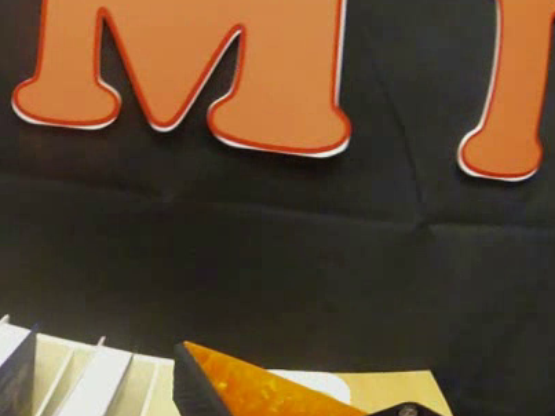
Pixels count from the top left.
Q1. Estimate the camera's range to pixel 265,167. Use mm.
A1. 490

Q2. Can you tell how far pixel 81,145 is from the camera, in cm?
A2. 44.7

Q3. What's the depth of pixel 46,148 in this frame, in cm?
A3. 44.2

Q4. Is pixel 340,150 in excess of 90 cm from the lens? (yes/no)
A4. no

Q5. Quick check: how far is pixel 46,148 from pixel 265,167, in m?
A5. 0.249

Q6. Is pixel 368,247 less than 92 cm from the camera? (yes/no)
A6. yes

